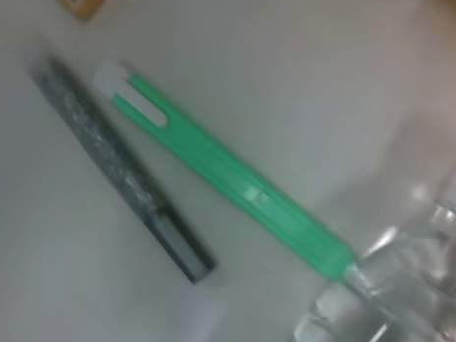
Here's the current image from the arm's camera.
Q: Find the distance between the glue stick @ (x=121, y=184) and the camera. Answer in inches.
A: 9.4
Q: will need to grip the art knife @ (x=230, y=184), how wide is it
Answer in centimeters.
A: 1.5
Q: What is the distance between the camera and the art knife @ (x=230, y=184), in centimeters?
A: 22.8
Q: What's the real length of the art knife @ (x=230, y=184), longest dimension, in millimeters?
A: 123
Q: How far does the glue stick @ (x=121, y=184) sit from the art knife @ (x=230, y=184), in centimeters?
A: 4.4
